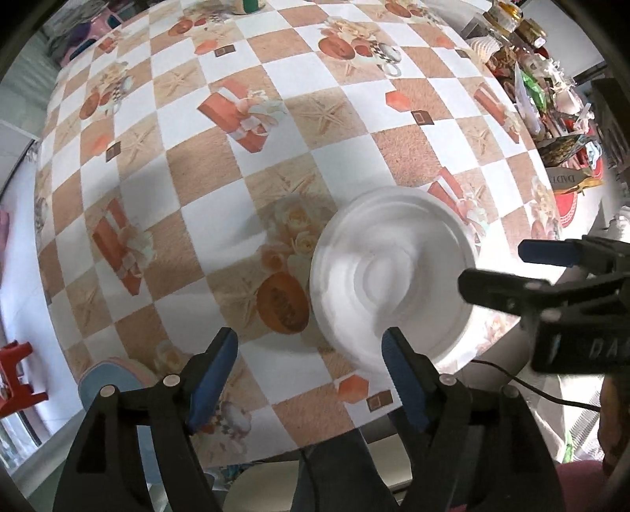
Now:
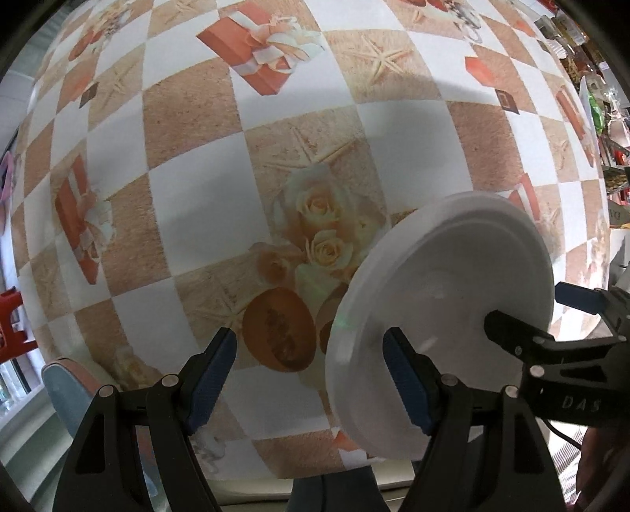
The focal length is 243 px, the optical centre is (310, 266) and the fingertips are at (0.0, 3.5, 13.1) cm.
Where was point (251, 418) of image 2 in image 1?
[270, 381]
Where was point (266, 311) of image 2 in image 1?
[272, 290]
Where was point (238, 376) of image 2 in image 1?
[256, 345]
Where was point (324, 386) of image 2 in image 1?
[320, 343]
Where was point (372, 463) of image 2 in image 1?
[376, 417]
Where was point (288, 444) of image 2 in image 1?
[302, 403]
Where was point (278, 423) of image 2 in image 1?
[291, 383]
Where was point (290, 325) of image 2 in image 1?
[289, 297]
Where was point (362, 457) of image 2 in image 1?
[365, 408]
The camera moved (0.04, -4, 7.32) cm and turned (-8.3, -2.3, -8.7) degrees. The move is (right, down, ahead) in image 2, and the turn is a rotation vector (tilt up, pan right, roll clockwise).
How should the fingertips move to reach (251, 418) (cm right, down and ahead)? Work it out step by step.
In image 1: (270, 381)
Lens distortion: too large to triangulate
Estimated depth ≈ 14.8 cm
Right of the camera ≈ -4.3 cm
Down from the camera ≈ 11.0 cm
Offset = (right, down, depth) - fingertips = (-4.3, 11.0, 14.8) - (0.0, 3.5, 13.1) = (-4.3, 7.5, 1.7) cm
If I closed now, would that point be between the fingertips? no
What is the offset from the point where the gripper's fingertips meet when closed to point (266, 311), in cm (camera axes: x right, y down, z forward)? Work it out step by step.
In image 1: (272, 290)
Lens distortion: small
With the camera's turn undone = (272, 290) rotated by (8.3, 2.3, 8.7) degrees = (281, 250)
Disparity in y = 250 - 311 = -61 px
Pixels from centre = 250 - 266 = -16 px
Depth = (focal length × move down - pixels from centre × move ahead) / disparity = (243 × (-4) - (-16) × 7.32) / (-61) = (-972 - (-117.12)) / (-61) = -854.88 / (-61) = 14.0 cm
Right of the camera = (x - centre x) × depth / focal length = (266 - 310) × 14.0 / 243 = -2.5 cm
Down from the camera = (y - centre y) × depth / focal length = (311 - 266) × 14.0 / 243 = 2.6 cm
Offset = (right, down, depth) - fingertips = (-2.5, 2.6, 14.0) - (0.0, 3.5, 13.1) = (-2.5, -0.9, 0.9) cm
If I closed now, would that point be between the fingertips? maybe
